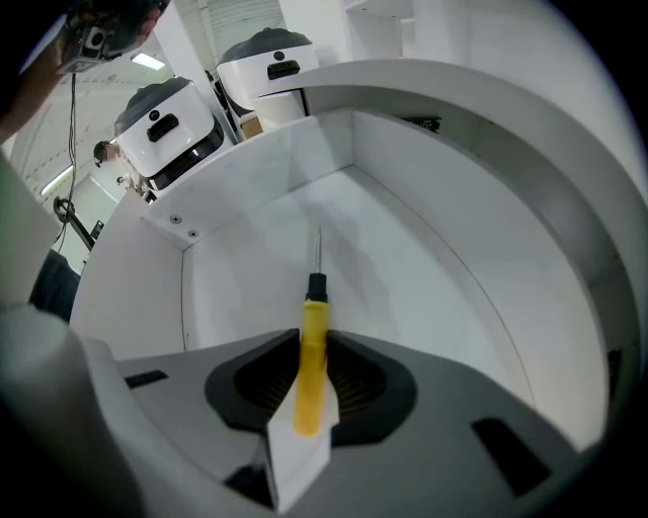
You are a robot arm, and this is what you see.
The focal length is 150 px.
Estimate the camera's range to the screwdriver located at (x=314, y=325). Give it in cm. Approximately 10.7 centimetres.
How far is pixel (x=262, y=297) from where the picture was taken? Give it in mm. Approximately 126 millimetres.
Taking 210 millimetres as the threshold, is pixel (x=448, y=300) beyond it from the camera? No.
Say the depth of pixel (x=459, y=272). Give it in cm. Approximately 10.3 centimetres.
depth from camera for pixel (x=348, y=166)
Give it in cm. Approximately 18.1 centimetres.
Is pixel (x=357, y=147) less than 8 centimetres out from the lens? No.
